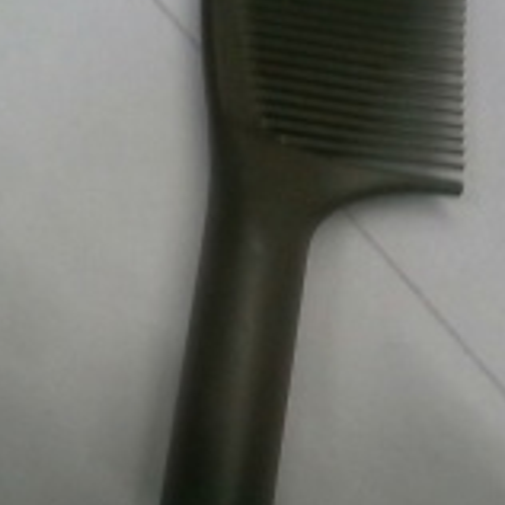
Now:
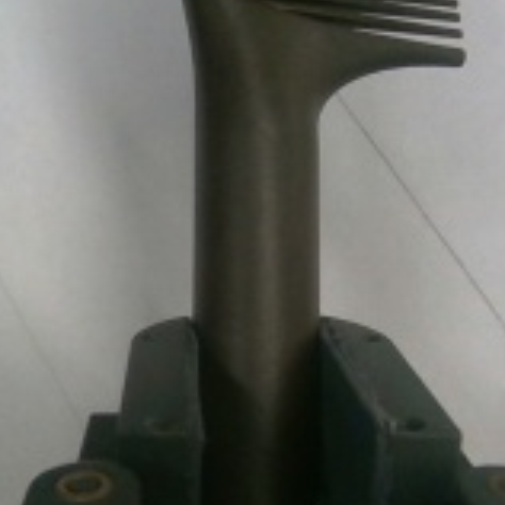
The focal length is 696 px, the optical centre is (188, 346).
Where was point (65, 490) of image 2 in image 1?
on the gripper
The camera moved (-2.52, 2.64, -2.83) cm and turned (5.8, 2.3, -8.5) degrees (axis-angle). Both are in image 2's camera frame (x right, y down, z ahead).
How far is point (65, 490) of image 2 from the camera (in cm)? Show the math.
In image 1: it moves with the camera, so can't triangulate
Depth ≈ 7.0 cm
